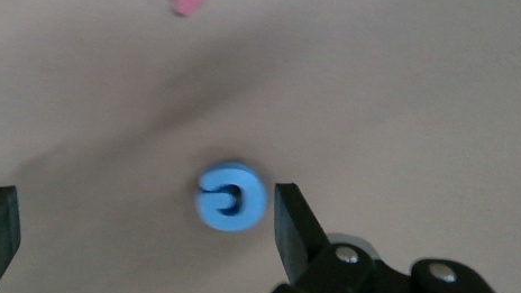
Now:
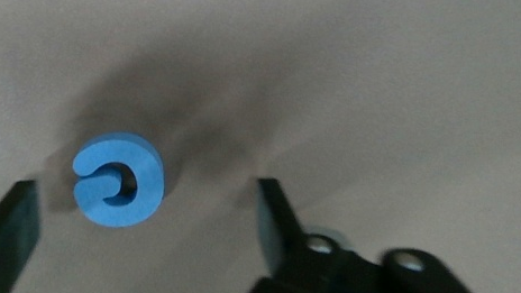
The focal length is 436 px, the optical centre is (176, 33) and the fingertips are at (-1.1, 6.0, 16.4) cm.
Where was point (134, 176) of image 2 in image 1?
[242, 197]
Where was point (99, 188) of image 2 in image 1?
[215, 200]
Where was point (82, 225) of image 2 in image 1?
[192, 224]
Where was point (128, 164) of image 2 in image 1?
[240, 187]
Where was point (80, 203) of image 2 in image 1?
[199, 209]
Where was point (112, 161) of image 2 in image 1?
[230, 183]
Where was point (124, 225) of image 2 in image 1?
[227, 229]
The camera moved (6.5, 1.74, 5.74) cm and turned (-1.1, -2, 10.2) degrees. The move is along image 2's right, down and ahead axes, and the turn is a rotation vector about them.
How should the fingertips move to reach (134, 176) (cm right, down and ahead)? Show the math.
Match in image 1: (242, 197)
Lens distortion: small
Corrected for the turn = (242, 197) rotated by (1.1, 2, -10.2) degrees = (284, 173)
Disparity in x = 284 - 134 = 150 px
Pixels from centre = 284 - 176 = 108 px
Depth = (focal length × move right - pixels from centre × move ahead) / disparity = (436 × 6.5 - 108 × 5.74) / 150 = (2834 - 619.92) / 150 = 2214.08 / 150 = 14.8 cm
Right of the camera = (x - centre x) × depth / focal length = (134 - 176) × 14.8 / 436 = -1.4 cm
Down from the camera = (y - centre y) × depth / focal length = (176 - 33) × 14.8 / 436 = 4.9 cm
Offset = (right, down, depth) - fingertips = (-1.4, 4.9, 14.8) - (-1.1, 6.0, 16.4) = (-0.3, -1.1, -1.6) cm
Between the fingers? maybe
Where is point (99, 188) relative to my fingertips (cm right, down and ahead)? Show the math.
Match in image 1: (215, 200)
Lens distortion: small
Corrected for the turn = (215, 200) rotated by (1.1, 2, -10.2) degrees = (258, 180)
Disparity in x = 258 - 99 = 159 px
Pixels from centre = 258 - 176 = 82 px
Depth = (focal length × move right - pixels from centre × move ahead) / disparity = (436 × 6.5 - 82 × 5.74) / 159 = (2834 - 470.68) / 159 = 2363.32 / 159 = 14.9 cm
Right of the camera = (x - centre x) × depth / focal length = (99 - 176) × 14.9 / 436 = -2.6 cm
Down from the camera = (y - centre y) × depth / focal length = (188 - 33) × 14.9 / 436 = 5.3 cm
Offset = (right, down, depth) - fingertips = (-2.6, 5.3, 14.9) - (-1.1, 6.0, 16.4) = (-1.5, -0.7, -1.5) cm
Between the fingers? yes
